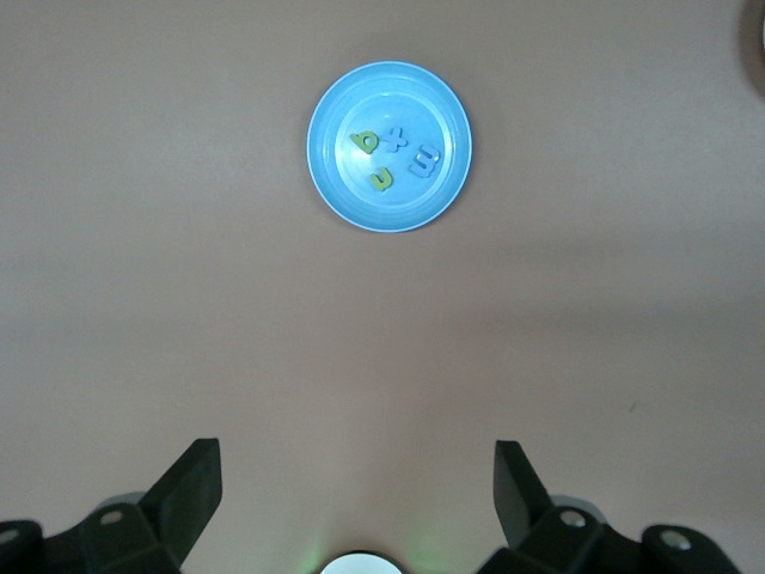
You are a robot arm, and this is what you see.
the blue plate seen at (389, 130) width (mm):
198
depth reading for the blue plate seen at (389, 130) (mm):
571
